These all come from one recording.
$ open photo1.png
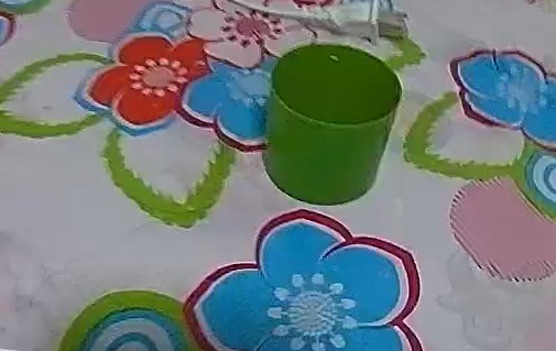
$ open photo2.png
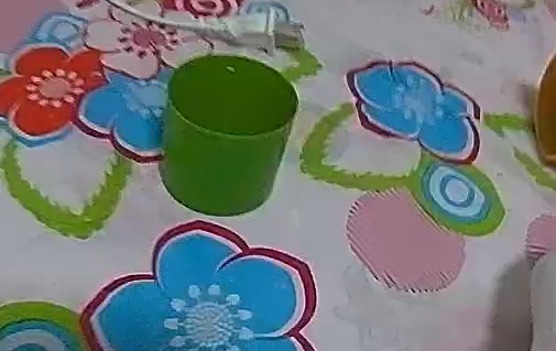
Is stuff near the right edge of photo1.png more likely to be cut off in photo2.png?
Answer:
No
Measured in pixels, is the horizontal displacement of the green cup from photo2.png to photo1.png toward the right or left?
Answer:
Right
